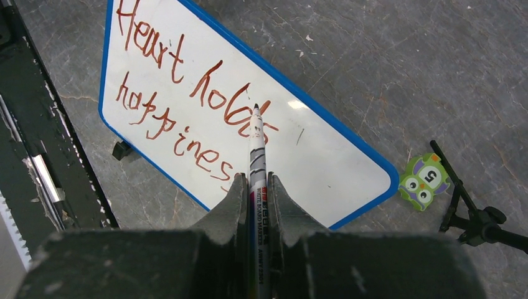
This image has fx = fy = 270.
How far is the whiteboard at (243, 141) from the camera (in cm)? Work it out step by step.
Real span ≈ 29.7 cm
Edge pixels: (106, 30), (344, 223)
Span in pixels = √((344 − 106)² + (223 − 30)²) = 306 px
Depth = focal length × real span / span in pixels = 270 × 29.7 / 306 = 26.2 cm
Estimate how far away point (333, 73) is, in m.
0.38
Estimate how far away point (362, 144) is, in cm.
20.8
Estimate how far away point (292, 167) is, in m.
0.25
